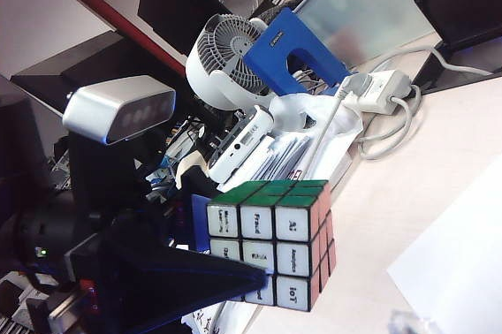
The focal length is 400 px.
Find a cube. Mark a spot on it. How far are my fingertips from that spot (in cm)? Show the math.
Where the fingertips would meet: pixel (242, 331), depth ≈ 9.6 cm
Cube: pixel (297, 293), depth ≈ 20.8 cm
Ahead = object depth − fingertip depth = 20.8 − 9.6 = 11.2 cm
Right of the fingertips ≈ 1.8 cm
Down from the fingertips ≈ 2.4 cm
Straight-line distance = √(ahead² + right² + down²) = √(11.2² + 1.8² + 2.4²) = 11.6 cm
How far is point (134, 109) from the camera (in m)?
0.214
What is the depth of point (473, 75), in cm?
49.1
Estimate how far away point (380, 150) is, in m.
0.540
